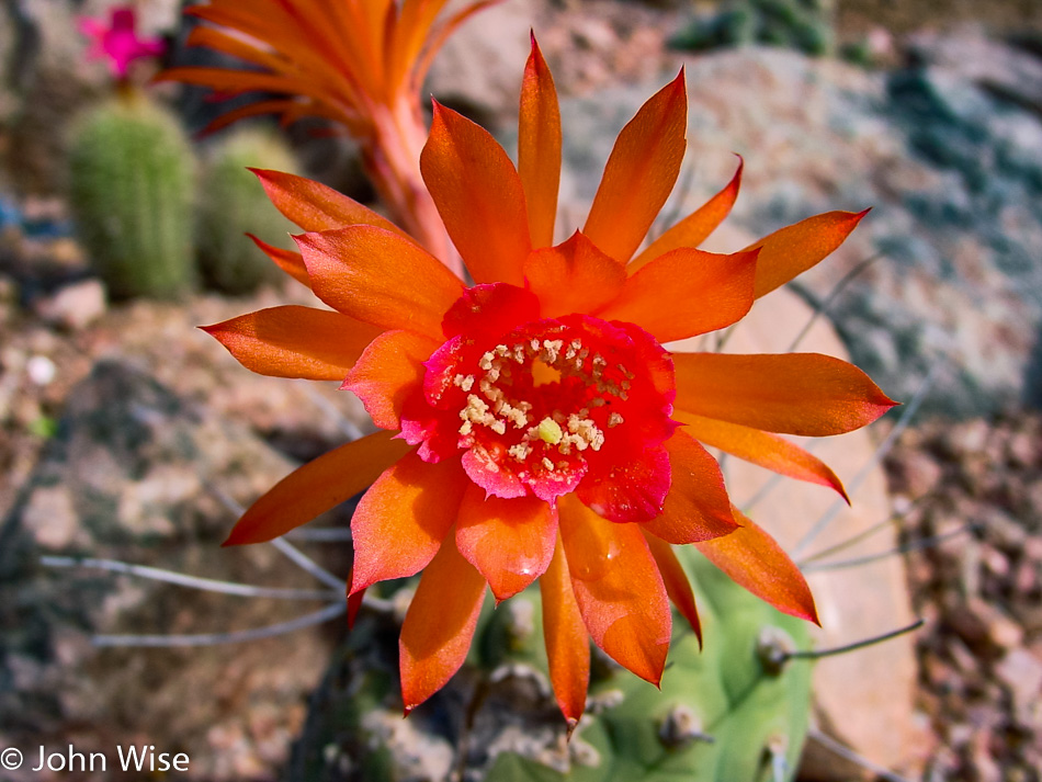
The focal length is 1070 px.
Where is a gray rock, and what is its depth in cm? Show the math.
Pixel: (74, 305)
Edge pixels: (40, 315), (104, 296)
Size in pixels = √((104 - 40)² + (315 - 296)²) = 67 px
Real size ≈ 2.0 cm
Distance from the camera = focal length · real size / size in pixels = 1070 · 2.0 / 67 = 31.9 cm
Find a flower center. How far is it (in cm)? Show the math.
Pixel: (546, 403)
Edge pixels: (423, 427), (669, 385)
Size in pixels = √((669 - 423)² + (427 - 385)²) = 250 px
Real size ≈ 2.8 cm
Distance from the camera = focal length · real size / size in pixels = 1070 · 2.8 / 250 = 12.0 cm
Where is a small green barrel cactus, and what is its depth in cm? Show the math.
Pixel: (135, 196)
Edge pixels: (120, 95), (150, 295)
Size in pixels = √((150 - 120)² + (295 - 95)²) = 202 px
Real size ≈ 5.7 cm
Distance from the camera = focal length · real size / size in pixels = 1070 · 5.7 / 202 = 30.2 cm
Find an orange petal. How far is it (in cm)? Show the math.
Pixel: (779, 391)
Edge pixels: (678, 382), (893, 404)
Size in pixels = √((893 - 678)² + (404 - 382)²) = 216 px
Real size ≈ 2.3 cm
Distance from the camera = focal length · real size / size in pixels = 1070 · 2.3 / 216 = 11.4 cm
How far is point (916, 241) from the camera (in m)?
0.304
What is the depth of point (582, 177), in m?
0.295
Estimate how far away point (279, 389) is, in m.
0.290
